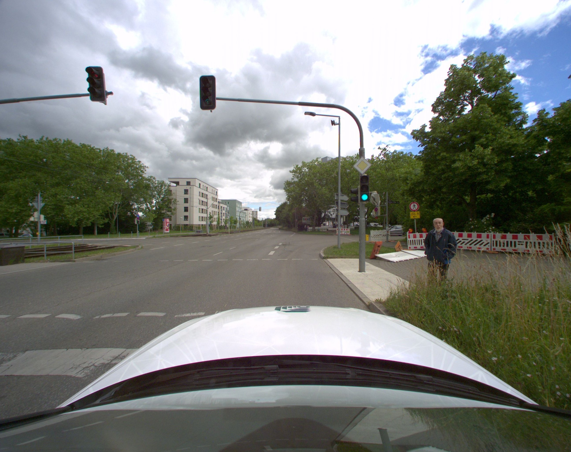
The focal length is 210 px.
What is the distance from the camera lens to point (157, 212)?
59648 millimetres

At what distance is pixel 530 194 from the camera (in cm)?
1337

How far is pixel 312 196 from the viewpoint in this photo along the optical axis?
137ft

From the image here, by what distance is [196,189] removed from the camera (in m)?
73.2

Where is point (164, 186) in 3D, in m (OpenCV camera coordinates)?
(-36.04, -10.77, 61.75)

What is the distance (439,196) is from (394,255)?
10219 millimetres

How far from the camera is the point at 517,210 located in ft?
42.6

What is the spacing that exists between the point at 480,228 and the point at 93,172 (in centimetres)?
1858

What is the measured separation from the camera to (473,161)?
10.9m

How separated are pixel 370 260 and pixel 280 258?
3.99 metres

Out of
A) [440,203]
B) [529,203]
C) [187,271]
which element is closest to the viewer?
[187,271]

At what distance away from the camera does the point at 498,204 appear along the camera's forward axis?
48.1 feet

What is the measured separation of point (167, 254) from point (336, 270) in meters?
10.3

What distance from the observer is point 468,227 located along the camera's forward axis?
13585 millimetres

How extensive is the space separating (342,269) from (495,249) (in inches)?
401

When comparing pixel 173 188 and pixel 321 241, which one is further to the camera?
pixel 173 188

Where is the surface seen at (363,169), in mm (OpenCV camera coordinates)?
(2370, -1754, 6837)

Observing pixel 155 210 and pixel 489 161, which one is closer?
pixel 489 161

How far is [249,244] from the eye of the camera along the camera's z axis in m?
18.0

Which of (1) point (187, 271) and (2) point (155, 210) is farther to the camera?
(2) point (155, 210)

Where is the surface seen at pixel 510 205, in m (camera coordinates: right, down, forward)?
(14.60, -1.25, 14.14)

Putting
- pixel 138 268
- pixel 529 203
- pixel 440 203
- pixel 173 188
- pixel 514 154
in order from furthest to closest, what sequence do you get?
pixel 173 188 > pixel 440 203 > pixel 529 203 > pixel 514 154 > pixel 138 268

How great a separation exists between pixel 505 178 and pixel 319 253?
10099 mm
